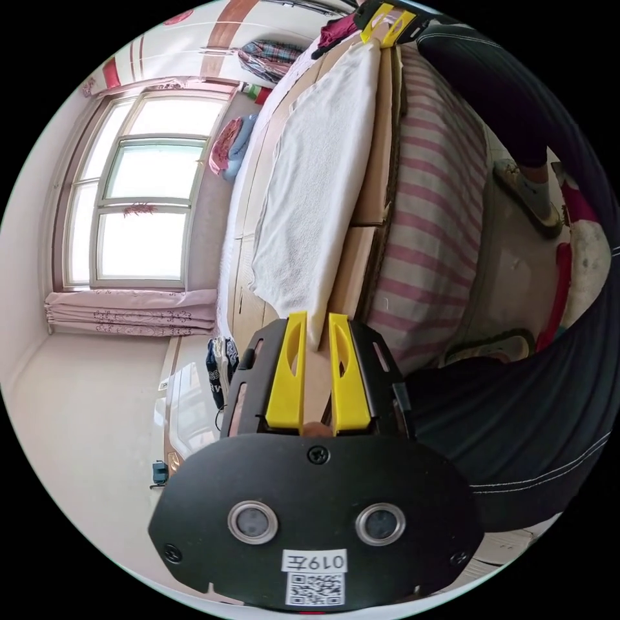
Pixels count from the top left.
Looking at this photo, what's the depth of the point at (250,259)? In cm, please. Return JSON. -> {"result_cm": 78.5}
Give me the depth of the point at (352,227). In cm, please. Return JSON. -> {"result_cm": 25.0}
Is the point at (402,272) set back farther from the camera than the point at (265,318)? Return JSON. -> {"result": false}
